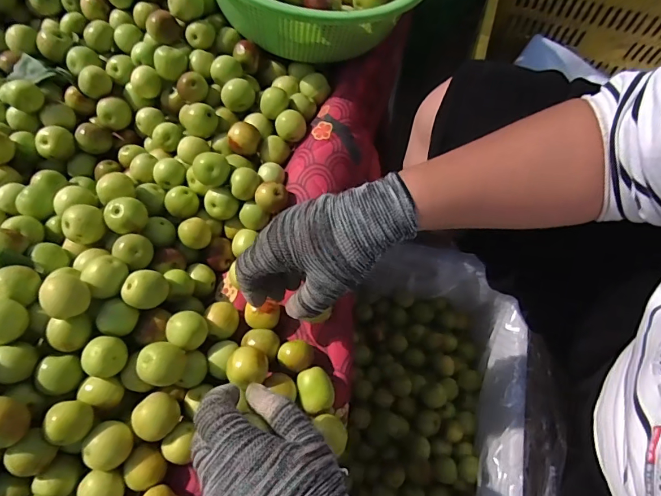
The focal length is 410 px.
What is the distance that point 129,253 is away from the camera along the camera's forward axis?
36.2cm

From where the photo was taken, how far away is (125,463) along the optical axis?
0.32 metres

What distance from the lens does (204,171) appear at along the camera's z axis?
0.39 metres

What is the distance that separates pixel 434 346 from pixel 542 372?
155 mm

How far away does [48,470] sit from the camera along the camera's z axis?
1.016 feet

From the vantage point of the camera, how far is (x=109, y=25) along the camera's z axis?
1.602 ft

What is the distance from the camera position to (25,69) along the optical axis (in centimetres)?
46.4

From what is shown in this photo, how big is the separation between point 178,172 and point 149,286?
0.14 metres

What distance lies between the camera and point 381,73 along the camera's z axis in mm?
524

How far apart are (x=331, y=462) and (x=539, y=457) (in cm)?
41.0

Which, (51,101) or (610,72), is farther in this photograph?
(610,72)

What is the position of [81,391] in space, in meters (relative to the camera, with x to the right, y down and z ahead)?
(-0.201, 0.115, 0.331)

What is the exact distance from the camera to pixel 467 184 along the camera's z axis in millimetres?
286

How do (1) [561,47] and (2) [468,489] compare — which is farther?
(1) [561,47]

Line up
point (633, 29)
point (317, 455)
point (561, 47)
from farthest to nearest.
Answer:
point (561, 47) > point (633, 29) > point (317, 455)

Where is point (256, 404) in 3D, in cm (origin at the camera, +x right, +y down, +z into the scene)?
(-5.0, 10.7, 27.9)

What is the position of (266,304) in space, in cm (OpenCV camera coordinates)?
(-5.8, 5.1, 37.3)

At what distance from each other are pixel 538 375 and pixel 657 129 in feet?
1.41

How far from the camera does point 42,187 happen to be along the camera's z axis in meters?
0.40

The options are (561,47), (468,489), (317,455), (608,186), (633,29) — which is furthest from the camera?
(561,47)

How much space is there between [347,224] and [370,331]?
0.43 metres

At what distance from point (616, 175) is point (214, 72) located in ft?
1.27

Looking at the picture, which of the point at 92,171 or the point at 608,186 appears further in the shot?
the point at 92,171
